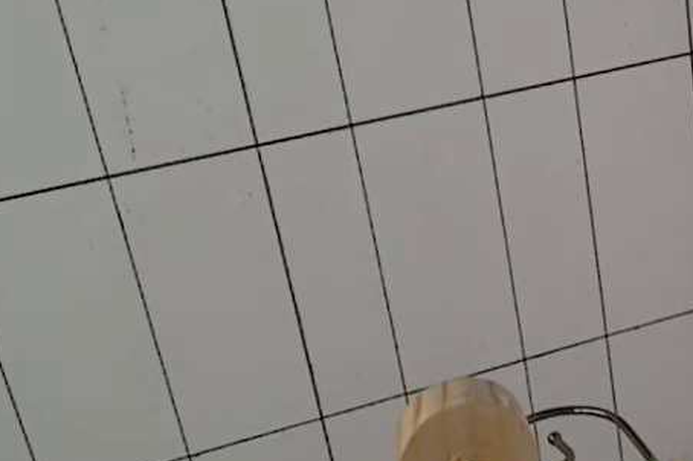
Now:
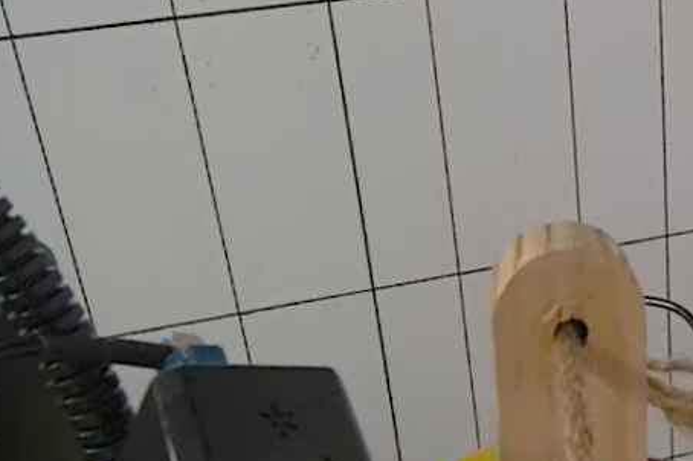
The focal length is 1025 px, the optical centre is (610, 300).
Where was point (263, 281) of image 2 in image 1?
[210, 422]
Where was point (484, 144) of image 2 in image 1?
[420, 267]
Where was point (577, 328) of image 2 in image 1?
out of view
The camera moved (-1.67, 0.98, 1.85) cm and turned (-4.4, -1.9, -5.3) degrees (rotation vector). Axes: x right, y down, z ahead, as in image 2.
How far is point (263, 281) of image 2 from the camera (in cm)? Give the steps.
Same point in image 1: (210, 422)
Lens distortion: small, but non-square pixels can throw off triangulation
Depth by eye ~ 63.1 cm
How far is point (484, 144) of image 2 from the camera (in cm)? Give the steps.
Same point in image 1: (420, 267)
Lens distortion: small, but non-square pixels can throw off triangulation
Depth by eye ~ 63.7 cm
